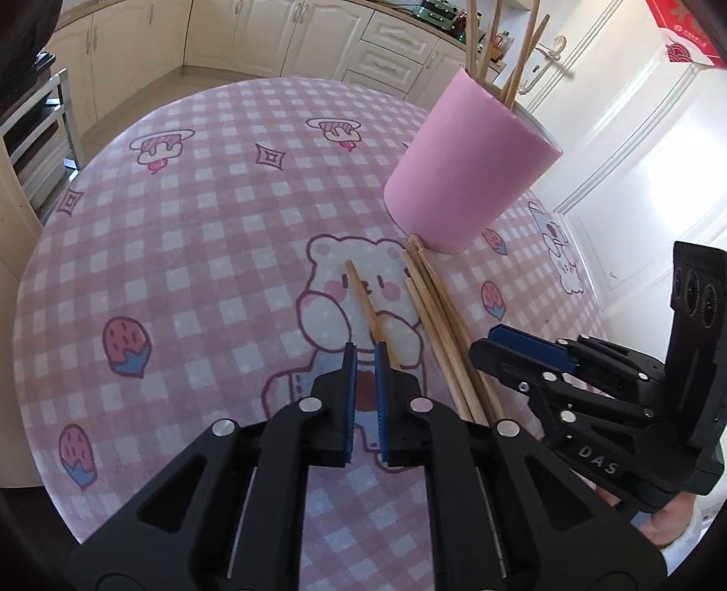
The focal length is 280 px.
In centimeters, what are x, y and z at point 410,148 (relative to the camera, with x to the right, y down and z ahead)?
(3.0, -8.7, 16.9)

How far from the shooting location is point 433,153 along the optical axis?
14.9 centimetres

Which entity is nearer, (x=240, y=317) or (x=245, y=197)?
(x=240, y=317)

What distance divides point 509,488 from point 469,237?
0.550ft

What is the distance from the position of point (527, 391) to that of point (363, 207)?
151mm

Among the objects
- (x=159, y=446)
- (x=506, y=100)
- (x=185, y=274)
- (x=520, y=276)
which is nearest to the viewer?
(x=159, y=446)

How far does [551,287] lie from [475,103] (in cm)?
21.0

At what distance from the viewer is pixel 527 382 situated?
112mm

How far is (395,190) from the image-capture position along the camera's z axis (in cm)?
18.7

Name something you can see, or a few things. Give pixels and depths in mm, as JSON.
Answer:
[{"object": "lone wooden chopstick", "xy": [364, 303], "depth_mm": 150}]

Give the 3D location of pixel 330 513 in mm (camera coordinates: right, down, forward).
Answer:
(-16, 103, 92)

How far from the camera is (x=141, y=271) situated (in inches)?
4.28

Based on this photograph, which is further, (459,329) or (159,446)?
(459,329)

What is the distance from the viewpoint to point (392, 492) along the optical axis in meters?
0.106

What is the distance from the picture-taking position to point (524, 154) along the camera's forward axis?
118 mm

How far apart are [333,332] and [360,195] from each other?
0.103 metres

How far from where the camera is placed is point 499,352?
13.1 cm

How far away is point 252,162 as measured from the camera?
170 millimetres
